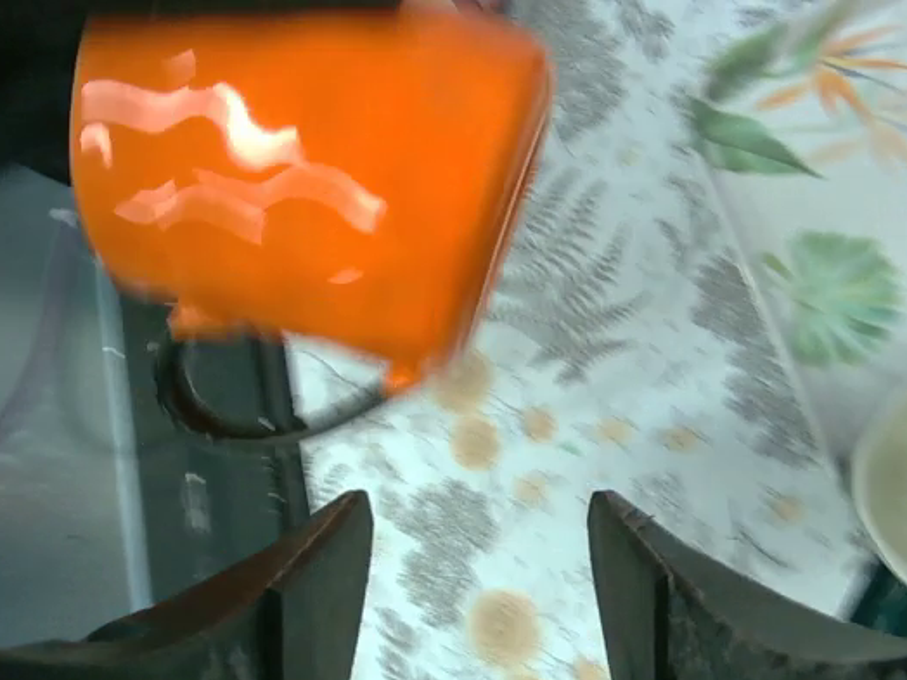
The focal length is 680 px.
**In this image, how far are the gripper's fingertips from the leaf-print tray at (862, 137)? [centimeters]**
31.7 centimetres.

